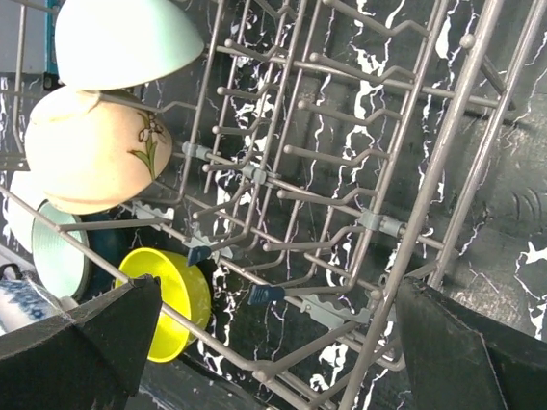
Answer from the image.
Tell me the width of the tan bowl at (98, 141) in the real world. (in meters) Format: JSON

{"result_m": 0.101}

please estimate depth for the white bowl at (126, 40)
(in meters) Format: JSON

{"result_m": 0.304}

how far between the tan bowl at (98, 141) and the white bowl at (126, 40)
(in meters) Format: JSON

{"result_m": 0.077}

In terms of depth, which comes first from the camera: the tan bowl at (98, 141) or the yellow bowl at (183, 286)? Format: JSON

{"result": "tan bowl"}

